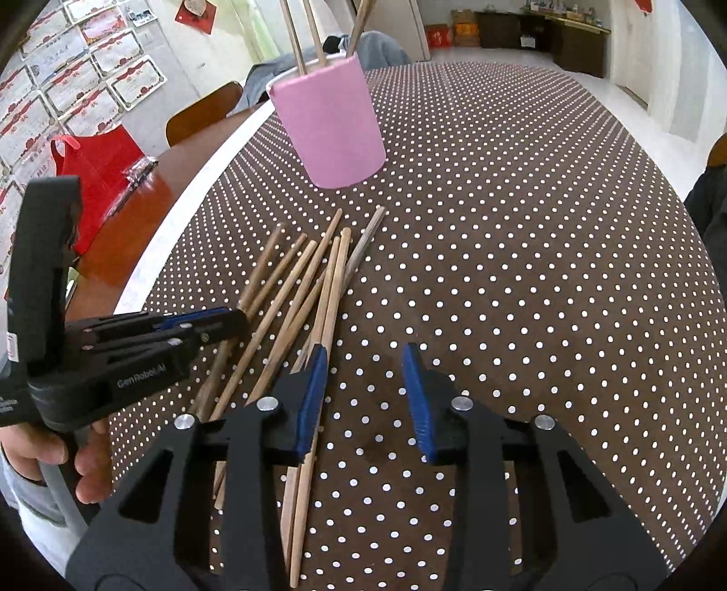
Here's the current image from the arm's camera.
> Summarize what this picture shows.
Black grippers with blue tips are near a group of thin wooden sticks lying on a covered table in a room.
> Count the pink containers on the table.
One pink container
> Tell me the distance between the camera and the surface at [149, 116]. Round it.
Roughly 0.81 m.
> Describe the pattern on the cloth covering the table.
It has small white dots all over a dark brown background.
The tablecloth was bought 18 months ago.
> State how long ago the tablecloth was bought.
18 months ago
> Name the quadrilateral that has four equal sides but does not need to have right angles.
That quadrilateral is called a rhombus.
